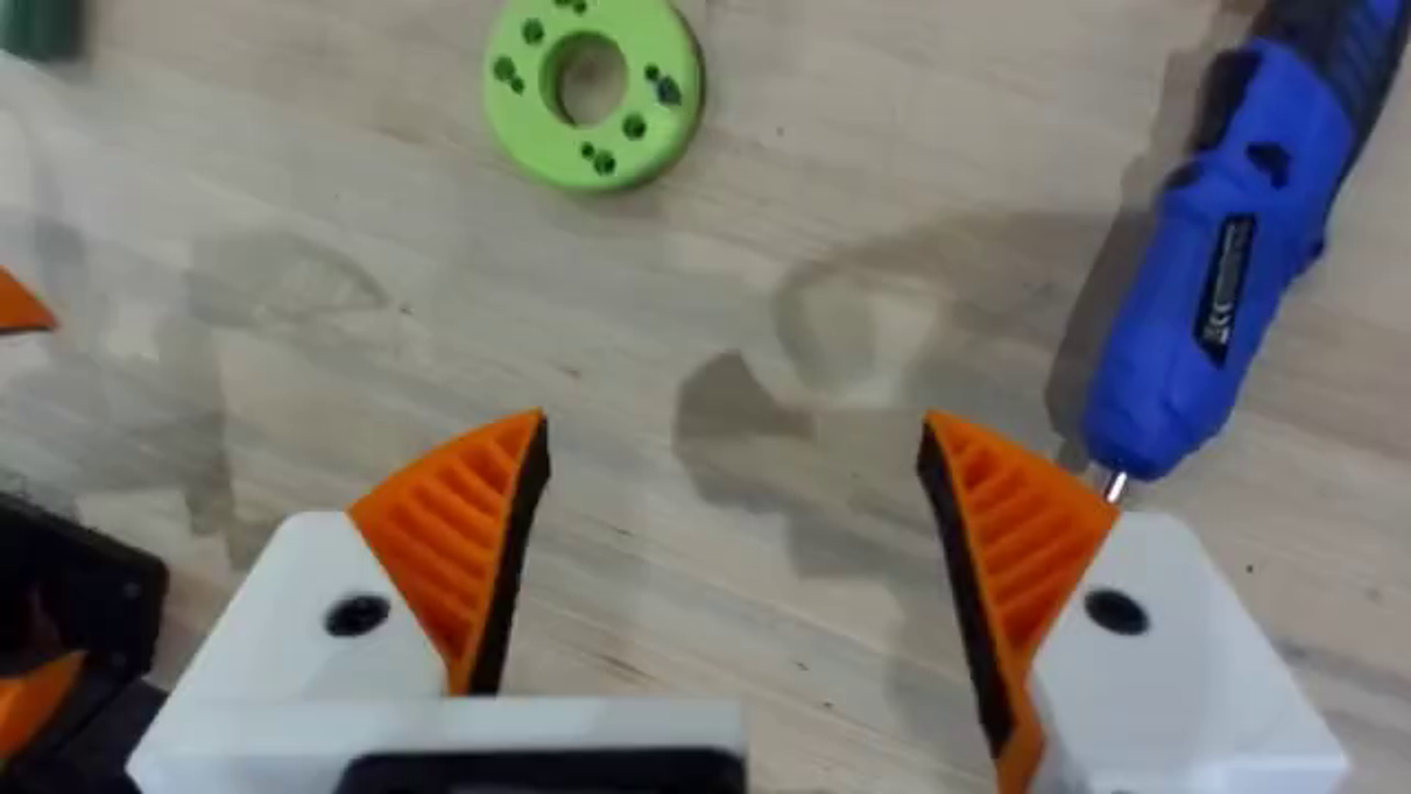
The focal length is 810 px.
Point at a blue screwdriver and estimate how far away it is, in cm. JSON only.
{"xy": [1301, 87], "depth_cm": 26.5}
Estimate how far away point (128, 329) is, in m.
0.407
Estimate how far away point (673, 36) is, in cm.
31.7
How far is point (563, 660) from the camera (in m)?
0.387
